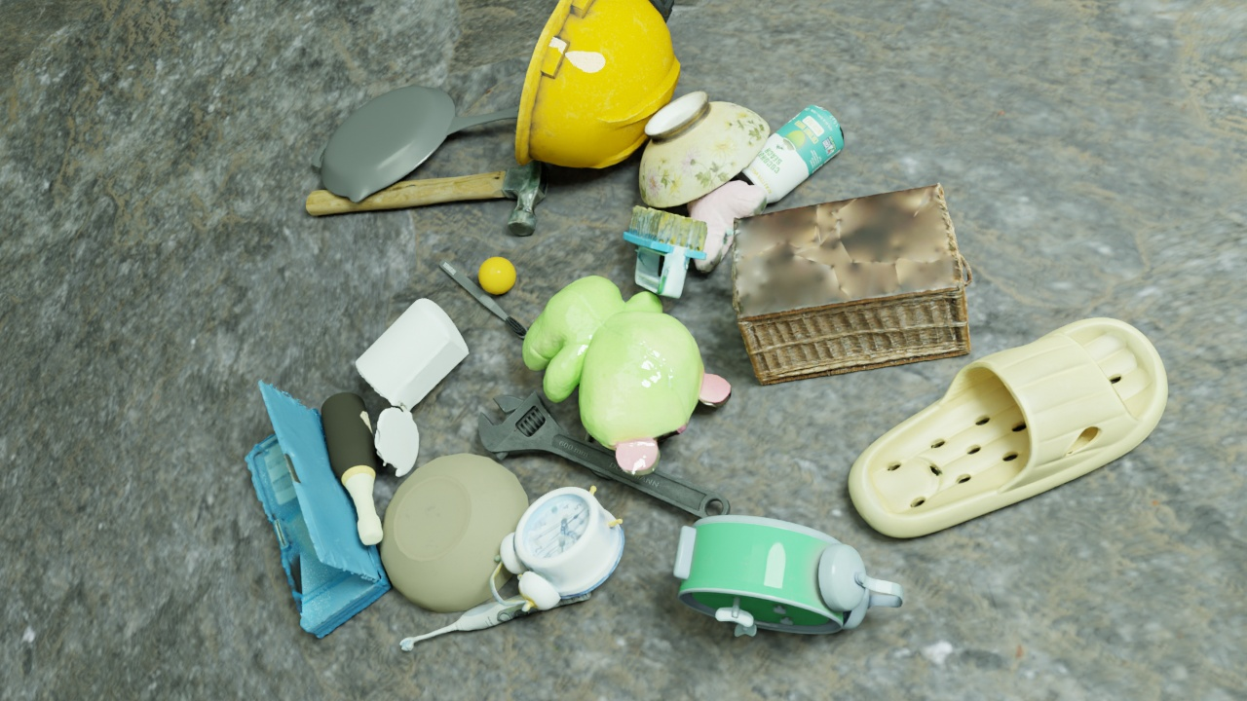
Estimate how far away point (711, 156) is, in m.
0.866
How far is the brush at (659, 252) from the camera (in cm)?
86.9
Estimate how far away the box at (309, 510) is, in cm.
87.3
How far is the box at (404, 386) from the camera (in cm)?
90.9
